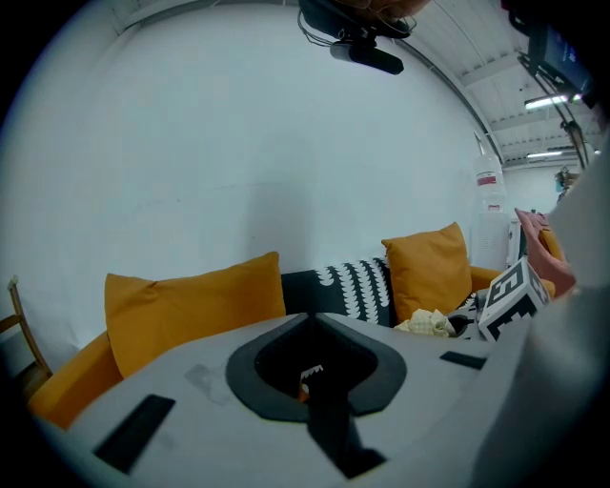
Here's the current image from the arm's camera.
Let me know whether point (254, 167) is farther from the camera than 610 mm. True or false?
false

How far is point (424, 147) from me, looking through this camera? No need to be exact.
~599 mm

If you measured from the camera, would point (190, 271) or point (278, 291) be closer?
point (278, 291)

